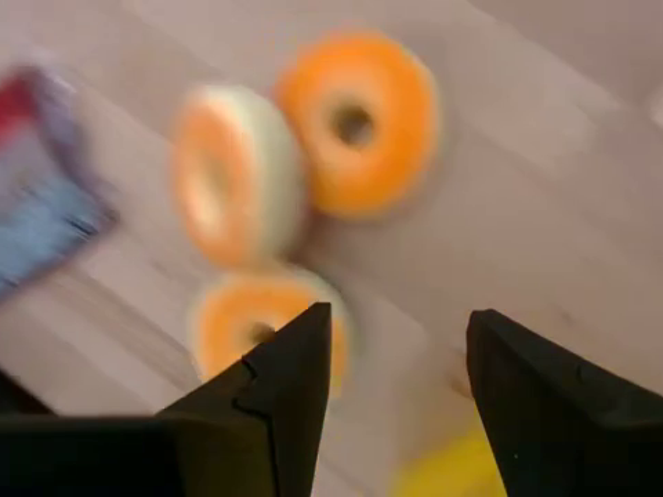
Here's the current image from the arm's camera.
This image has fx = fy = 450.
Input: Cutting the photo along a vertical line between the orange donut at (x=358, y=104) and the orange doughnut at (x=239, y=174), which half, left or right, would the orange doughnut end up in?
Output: left
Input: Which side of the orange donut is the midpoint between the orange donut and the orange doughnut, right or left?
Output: left
